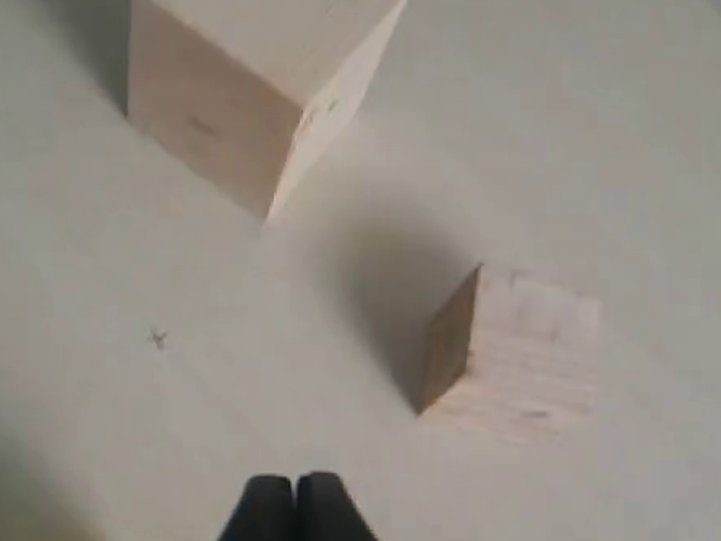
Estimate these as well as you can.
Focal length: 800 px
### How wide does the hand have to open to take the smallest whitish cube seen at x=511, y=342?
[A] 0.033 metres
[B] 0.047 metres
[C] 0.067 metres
C

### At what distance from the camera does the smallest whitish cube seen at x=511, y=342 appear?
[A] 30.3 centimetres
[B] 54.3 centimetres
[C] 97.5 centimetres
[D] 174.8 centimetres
A

